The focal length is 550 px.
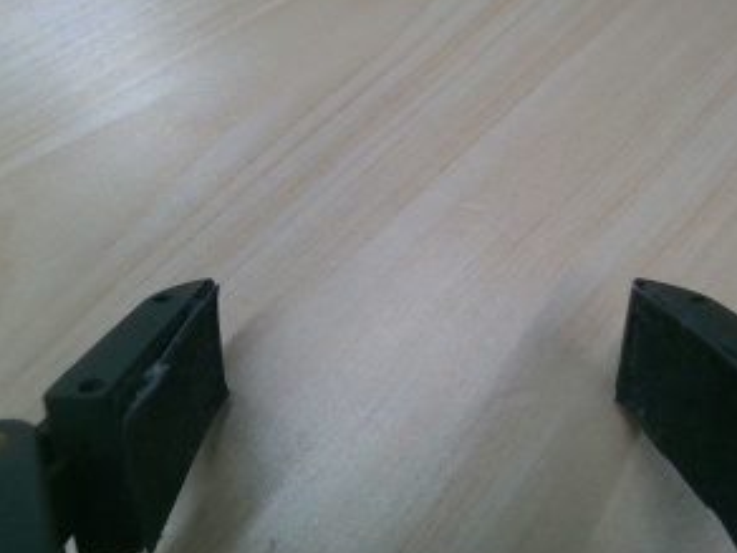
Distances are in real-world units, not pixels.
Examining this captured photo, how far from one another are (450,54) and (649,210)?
2.70 inches

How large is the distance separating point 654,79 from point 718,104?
0.017 metres

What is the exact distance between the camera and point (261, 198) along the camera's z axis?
13.0 centimetres

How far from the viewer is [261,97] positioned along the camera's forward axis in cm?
14.6

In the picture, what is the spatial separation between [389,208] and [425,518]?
0.067 metres

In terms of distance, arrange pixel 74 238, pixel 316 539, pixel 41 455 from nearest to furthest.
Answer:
pixel 41 455 → pixel 316 539 → pixel 74 238

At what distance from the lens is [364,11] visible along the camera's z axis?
0.534 feet

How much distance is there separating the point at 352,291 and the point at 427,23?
3.54 inches

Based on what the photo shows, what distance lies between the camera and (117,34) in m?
0.158

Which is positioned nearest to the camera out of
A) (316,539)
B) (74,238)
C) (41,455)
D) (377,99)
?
(41,455)

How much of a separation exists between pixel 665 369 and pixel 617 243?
50 mm

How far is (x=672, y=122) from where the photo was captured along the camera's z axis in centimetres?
14.2

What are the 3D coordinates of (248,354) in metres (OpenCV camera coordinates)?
(-0.024, 0.016, 0.112)

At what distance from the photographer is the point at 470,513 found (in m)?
0.097

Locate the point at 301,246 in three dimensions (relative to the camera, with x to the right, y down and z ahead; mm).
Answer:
(-15, -7, 124)

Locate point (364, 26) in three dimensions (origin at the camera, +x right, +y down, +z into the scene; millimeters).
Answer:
(-1, -73, 160)

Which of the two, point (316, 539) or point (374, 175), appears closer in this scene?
point (316, 539)

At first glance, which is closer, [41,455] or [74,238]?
[41,455]

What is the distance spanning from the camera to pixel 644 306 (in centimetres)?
8.4

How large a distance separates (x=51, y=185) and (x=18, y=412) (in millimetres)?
56

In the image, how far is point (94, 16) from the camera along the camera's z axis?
16.2cm

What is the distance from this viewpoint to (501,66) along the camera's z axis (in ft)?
0.497

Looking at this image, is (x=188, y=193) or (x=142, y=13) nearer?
(x=188, y=193)
